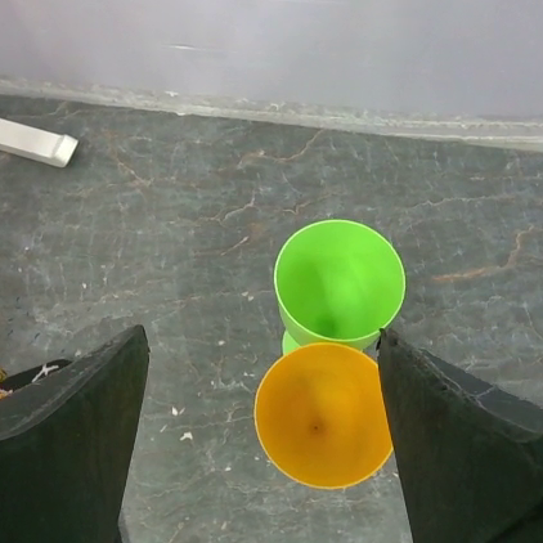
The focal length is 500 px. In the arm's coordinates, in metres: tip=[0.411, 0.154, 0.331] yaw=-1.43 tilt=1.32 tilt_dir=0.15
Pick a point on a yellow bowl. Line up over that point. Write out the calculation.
Yellow bowl: at (321, 420)
Where the gripper would land: (274, 432)
Gap right in the image ≈ 0.034 m
Gap up in the image ≈ 0.021 m
Image right, in the arm's axes = (cos(yaw), sin(yaw)) = (cos(-1.43), sin(-1.43)) = (0.140, -0.990)
Image up, in the arm's axes = (-sin(yaw), cos(yaw)) = (0.990, 0.140)
Move = gap right × image right + gap up × image up = 0.034 × (0.140, -0.990) + 0.021 × (0.990, 0.140) = (0.026, -0.031) m
Target = tip + move = (0.411, 0.154) + (0.026, -0.031) = (0.437, 0.123) m
Distance to move = √(0.026² + (-0.031)²) = 0.040 m
Already lined up (within 0.02 m)? 0.040 ≥ 0.02, so no
